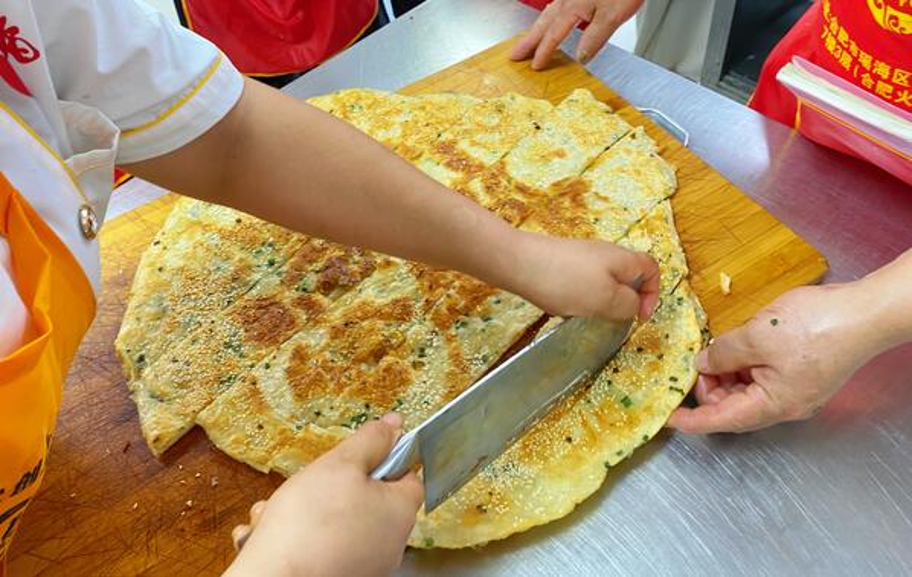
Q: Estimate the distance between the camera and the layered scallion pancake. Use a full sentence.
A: From the viewpoint of this photo, the layered scallion pancake is 972mm away.
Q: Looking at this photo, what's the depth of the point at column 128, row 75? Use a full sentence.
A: The camera is separated from the point at column 128, row 75 by 781mm.
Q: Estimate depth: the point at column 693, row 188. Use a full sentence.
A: The estimated depth of the point at column 693, row 188 from the camera is 1035mm.
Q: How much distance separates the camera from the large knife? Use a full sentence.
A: In camera coordinates, the large knife has a depth of 848mm.
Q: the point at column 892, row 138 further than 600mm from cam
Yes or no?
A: Yes
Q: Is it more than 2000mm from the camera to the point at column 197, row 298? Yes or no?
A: No
